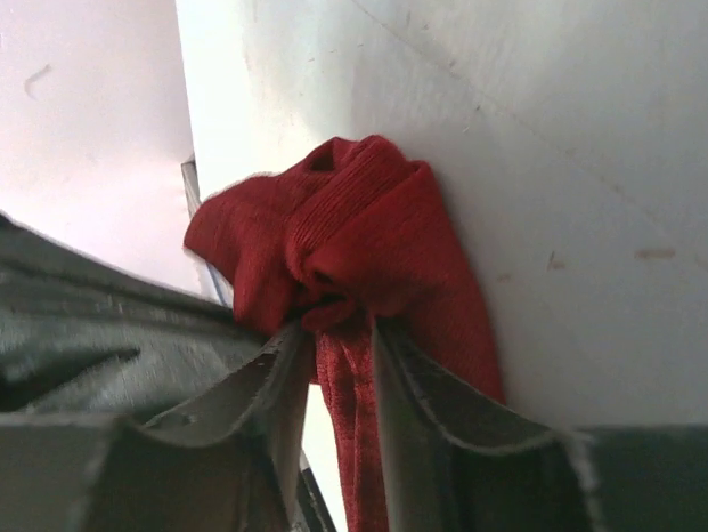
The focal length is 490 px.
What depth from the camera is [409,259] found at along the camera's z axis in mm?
111

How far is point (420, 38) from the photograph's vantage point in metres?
0.11

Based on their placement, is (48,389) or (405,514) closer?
(405,514)

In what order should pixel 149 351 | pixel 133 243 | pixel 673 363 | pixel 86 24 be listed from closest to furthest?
1. pixel 673 363
2. pixel 149 351
3. pixel 86 24
4. pixel 133 243

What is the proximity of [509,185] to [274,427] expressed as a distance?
0.06 m

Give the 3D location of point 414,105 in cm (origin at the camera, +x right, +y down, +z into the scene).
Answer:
(1.4, -3.8, 11.7)

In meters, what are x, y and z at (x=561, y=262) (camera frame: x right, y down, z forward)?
(0.037, -0.001, 0.088)

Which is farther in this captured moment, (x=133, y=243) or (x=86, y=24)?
(x=133, y=243)

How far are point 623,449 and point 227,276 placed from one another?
0.387ft

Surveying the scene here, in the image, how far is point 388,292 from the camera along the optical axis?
0.11 m

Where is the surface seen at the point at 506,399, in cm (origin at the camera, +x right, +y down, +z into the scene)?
(3.5, 3.1, 11.4)

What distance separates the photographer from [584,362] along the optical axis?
0.293 feet

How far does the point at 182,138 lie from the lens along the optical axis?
0.54m

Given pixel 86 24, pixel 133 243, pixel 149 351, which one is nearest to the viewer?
pixel 149 351

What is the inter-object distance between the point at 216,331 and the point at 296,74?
4.06 inches

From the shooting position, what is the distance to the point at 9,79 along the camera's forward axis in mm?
420

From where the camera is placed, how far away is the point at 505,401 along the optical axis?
0.12m

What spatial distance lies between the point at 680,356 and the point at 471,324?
0.04 metres

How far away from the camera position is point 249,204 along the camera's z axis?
0.433 ft

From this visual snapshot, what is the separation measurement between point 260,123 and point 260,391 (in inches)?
6.94

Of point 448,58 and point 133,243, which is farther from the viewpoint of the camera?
point 133,243

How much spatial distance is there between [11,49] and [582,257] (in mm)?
491

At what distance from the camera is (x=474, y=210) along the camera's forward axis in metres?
0.11
